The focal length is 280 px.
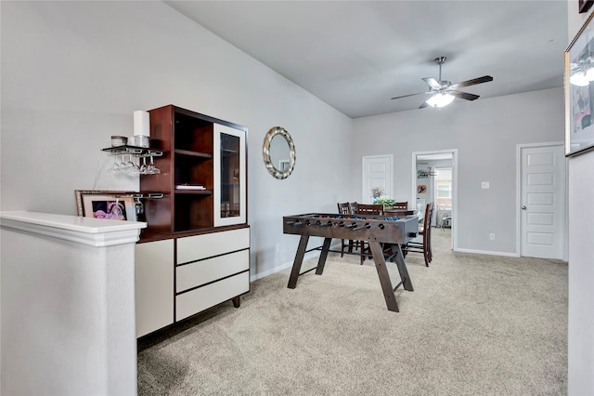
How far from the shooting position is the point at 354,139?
258 inches

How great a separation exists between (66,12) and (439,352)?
3.47m

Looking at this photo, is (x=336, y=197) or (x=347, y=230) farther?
(x=336, y=197)

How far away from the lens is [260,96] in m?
3.75

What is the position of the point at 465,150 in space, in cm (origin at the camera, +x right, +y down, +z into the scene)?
(319, -90, 536)

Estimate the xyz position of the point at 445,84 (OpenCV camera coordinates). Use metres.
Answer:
(1.85, -1.42, 3.53)

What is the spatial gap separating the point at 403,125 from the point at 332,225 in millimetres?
3931

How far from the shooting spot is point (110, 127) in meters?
2.19

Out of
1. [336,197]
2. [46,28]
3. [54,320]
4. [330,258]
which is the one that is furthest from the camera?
[336,197]

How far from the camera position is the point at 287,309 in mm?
2670

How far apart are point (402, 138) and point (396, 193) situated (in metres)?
1.18

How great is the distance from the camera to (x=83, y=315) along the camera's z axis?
43.1 inches

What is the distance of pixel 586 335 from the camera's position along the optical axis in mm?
1147

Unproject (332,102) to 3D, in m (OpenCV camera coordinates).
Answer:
(0.68, -1.81, 5.38)

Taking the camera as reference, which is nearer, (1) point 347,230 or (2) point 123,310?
(2) point 123,310

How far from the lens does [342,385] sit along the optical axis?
1607mm

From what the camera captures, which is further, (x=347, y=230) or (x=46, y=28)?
(x=347, y=230)

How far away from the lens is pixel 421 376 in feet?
5.52

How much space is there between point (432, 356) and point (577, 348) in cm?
84

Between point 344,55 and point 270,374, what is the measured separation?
11.4 feet

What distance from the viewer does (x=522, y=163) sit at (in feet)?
16.2

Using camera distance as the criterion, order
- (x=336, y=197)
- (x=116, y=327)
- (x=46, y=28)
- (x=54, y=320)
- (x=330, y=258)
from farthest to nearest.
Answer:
(x=336, y=197)
(x=330, y=258)
(x=46, y=28)
(x=54, y=320)
(x=116, y=327)

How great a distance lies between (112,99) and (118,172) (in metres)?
0.56
